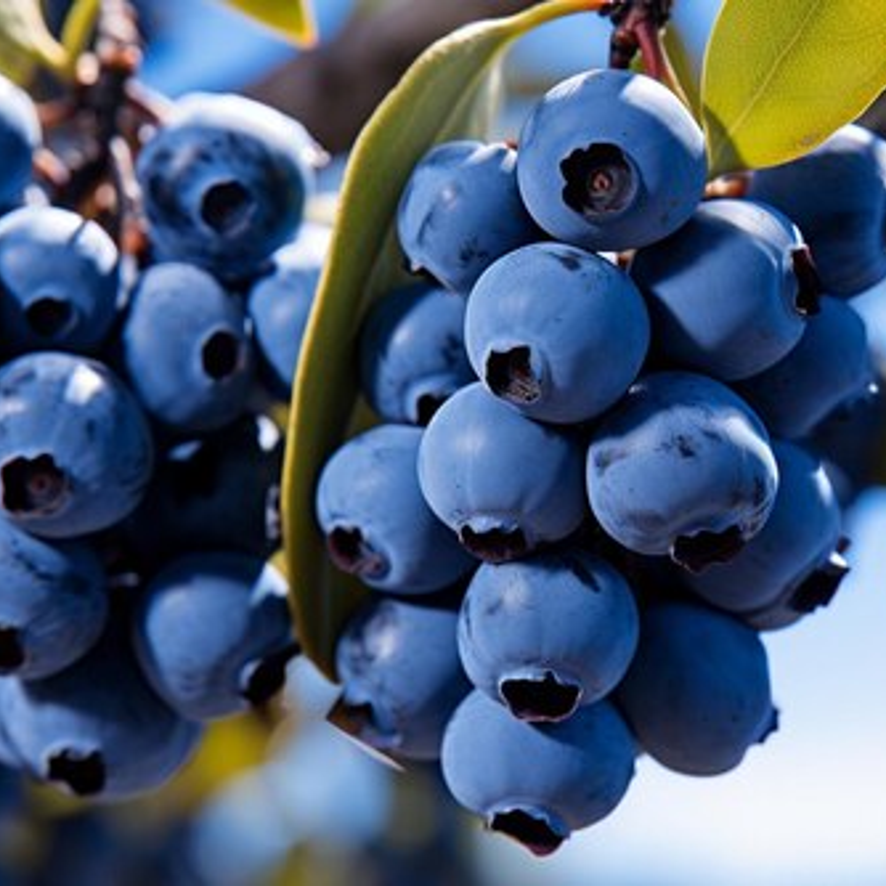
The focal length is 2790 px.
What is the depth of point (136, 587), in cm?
21.9
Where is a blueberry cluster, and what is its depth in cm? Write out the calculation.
Position in the image: (598, 449)
Endpoints: (486, 821), (693, 120)
Span in the image = √((693 − 486)² + (821 − 120)²) = 731 px
Real span ≈ 5.0 cm
Distance from the camera = focal length × real span ÷ span in the image = 2790 × 5.0 ÷ 731 = 19.1 cm
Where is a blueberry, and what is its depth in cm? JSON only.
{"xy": [96, 725], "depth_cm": 21.8}
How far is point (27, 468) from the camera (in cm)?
20.6
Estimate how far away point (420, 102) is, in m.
0.204
